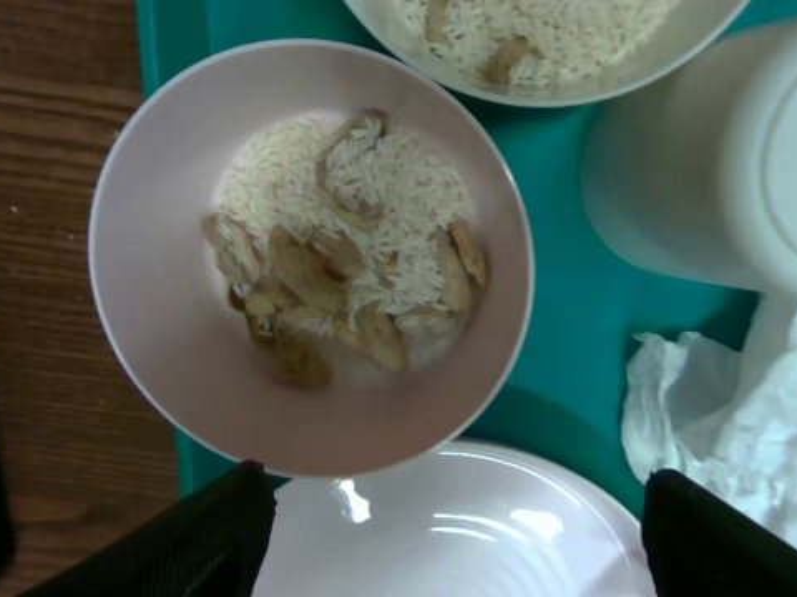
Should a centred tool travel away from or towards the left side of the frame to grab the white napkin at (744,420)?
Options: towards | away from
Answer:
away from
Sharing only one half of the picture, left or right, which half would mostly leave out the white napkin at (744,420)?
Options: right | left
Answer:
left
